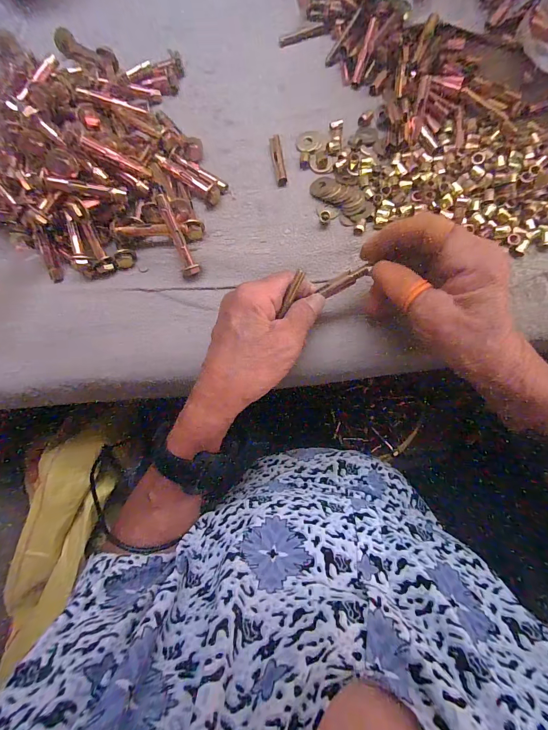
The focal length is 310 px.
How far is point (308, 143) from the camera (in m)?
0.292
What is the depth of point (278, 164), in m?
0.287
